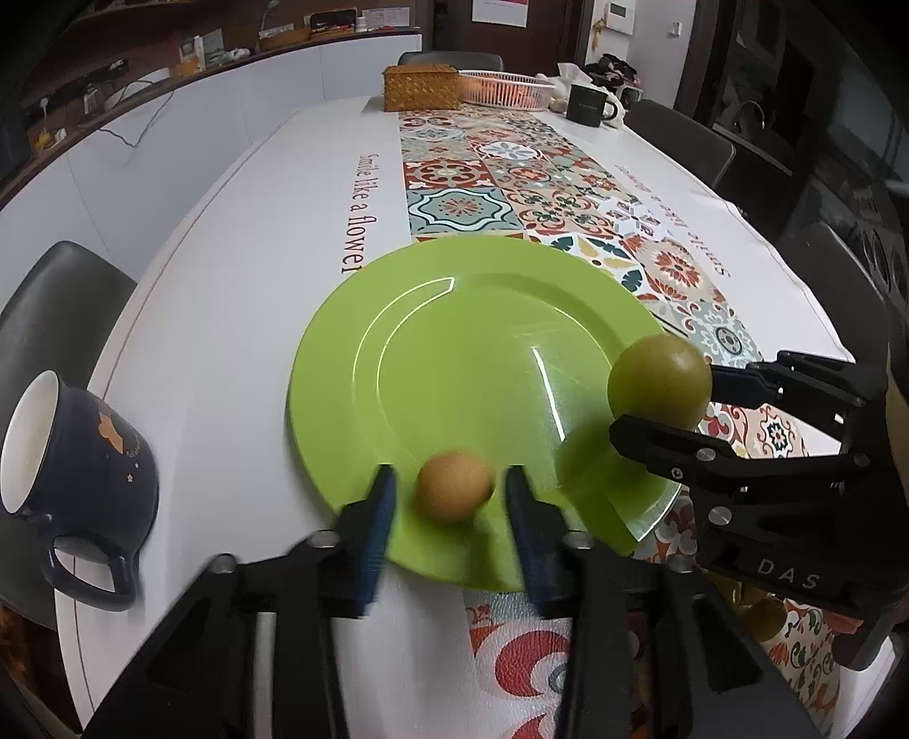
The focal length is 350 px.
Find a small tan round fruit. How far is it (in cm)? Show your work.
Location: (455, 493)
Edge pixels: (416, 479), (490, 494)
Size in pixels = √((490 − 416)² + (494 − 479)²) = 76 px
Real size ≈ 2.8 cm
Distance from the camera = focal length × real size ÷ size in pixels = 350 × 2.8 ÷ 76 = 12.9 cm
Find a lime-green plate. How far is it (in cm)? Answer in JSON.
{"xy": [455, 353], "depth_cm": 19.5}
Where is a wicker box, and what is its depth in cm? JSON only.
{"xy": [421, 86], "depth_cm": 51.3}
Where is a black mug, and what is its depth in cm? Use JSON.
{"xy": [588, 106], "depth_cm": 54.3}
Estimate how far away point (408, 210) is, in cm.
29.4
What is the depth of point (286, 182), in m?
0.347
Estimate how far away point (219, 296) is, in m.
0.229
